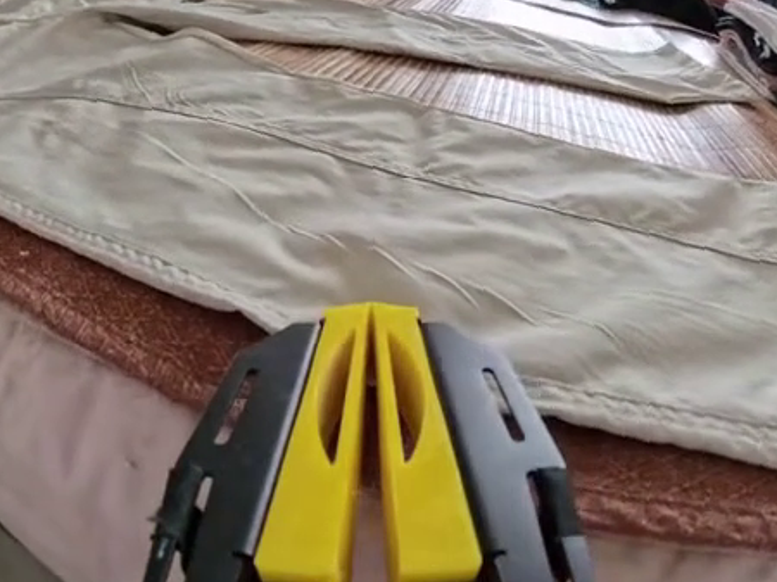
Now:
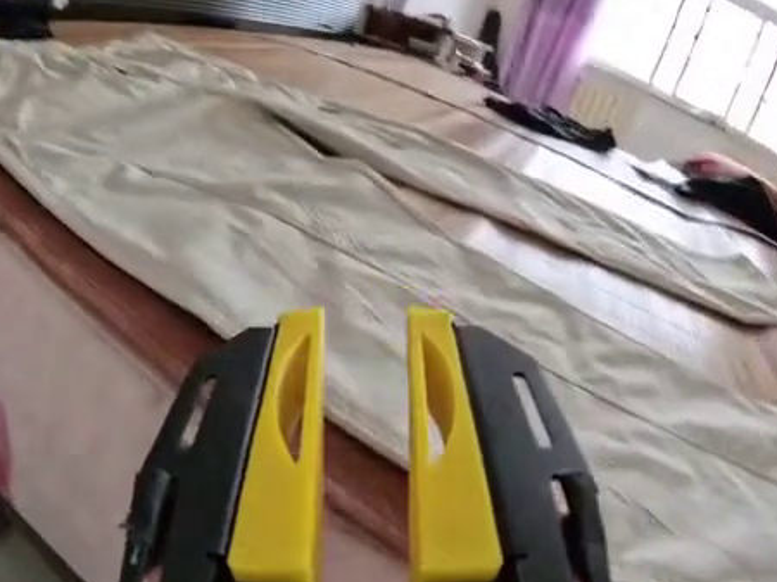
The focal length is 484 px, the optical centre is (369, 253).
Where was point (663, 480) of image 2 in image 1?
[526, 258]
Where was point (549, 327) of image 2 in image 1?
[399, 129]
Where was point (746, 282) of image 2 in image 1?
[673, 68]
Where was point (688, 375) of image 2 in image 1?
[577, 151]
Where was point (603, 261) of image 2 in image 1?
[488, 66]
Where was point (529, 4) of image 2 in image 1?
out of view
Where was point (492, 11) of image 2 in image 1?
out of view
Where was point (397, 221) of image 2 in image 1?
[232, 71]
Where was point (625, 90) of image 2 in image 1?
out of view
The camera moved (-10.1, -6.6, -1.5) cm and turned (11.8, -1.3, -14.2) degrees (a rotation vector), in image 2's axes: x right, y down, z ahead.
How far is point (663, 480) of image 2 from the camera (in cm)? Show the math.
In image 1: (526, 258)
Lens distortion: too large to triangulate
Estimated depth ≈ 23.5 cm
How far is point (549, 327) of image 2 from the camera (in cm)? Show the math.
In image 1: (399, 129)
Lens distortion: too large to triangulate
Estimated depth ≈ 35.7 cm
